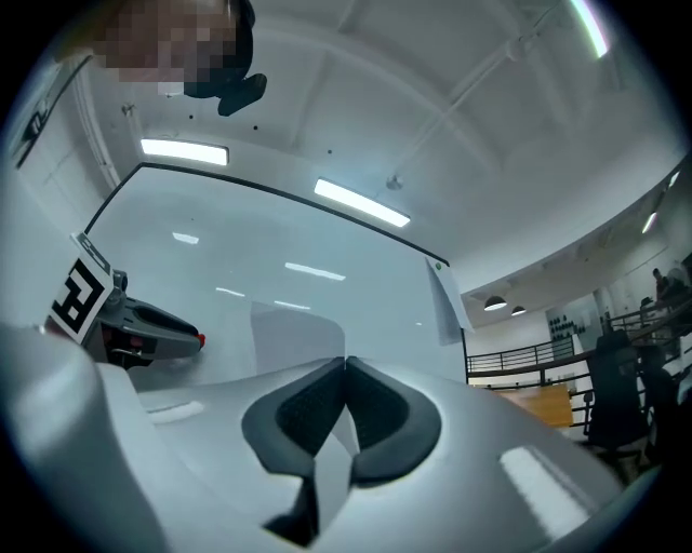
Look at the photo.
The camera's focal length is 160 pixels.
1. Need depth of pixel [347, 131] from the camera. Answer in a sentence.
It's about 5 ft away.
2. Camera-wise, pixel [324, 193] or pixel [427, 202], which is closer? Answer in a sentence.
Pixel [324, 193] is closer to the camera.
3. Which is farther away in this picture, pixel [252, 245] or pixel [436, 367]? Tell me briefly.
Looks like pixel [436, 367].
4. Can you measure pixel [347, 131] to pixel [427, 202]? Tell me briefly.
Best guess: 5 ft.
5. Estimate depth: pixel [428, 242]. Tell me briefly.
Approximately 10 ft.
